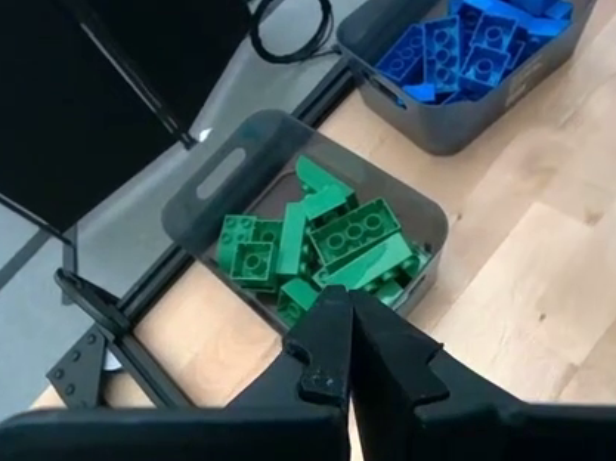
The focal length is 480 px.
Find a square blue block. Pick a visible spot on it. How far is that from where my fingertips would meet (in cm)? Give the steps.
Where the fingertips would meet: pixel (346, 319), depth ≈ 11.0 cm
Square blue block: pixel (486, 62), depth ≈ 40.5 cm
Forward = object depth - fingertip depth = 40.5 - 11.0 = 29.5 cm
Right of the fingertips ≈ 14.6 cm
Down from the fingertips ≈ -16.6 cm
Straight-line distance = √(forward² + right² + down²) = √(29.5² + 14.6² + (-16.6)²) = 36.9 cm
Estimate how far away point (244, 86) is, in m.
1.695
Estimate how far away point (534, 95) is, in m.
0.432
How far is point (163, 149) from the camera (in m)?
1.644
